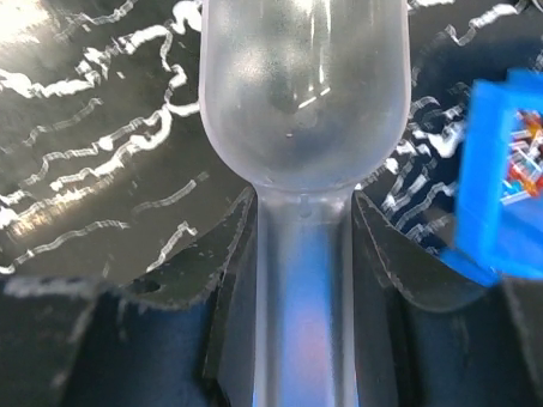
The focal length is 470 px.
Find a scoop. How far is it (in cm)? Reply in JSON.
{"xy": [303, 64], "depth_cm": 12.0}
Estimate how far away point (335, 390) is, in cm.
11.9
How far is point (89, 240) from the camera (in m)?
0.299
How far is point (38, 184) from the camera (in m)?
0.275
